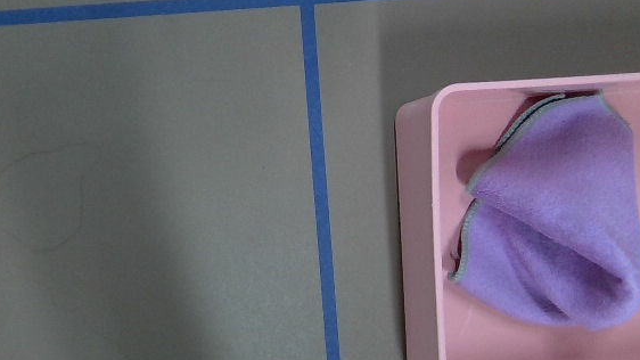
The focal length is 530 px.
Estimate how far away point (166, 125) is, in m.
0.371
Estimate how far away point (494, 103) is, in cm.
38.6
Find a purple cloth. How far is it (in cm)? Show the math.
Location: (552, 248)
Opposite edges: (545, 324), (567, 98)
Span in pixels = √((567 − 545)² + (324 − 98)²) = 227 px
True span ≈ 16.4 cm
Distance = focal length × true span ÷ span in pixels = 530 × 16.4 ÷ 227 = 38.3 cm
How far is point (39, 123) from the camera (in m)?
0.364
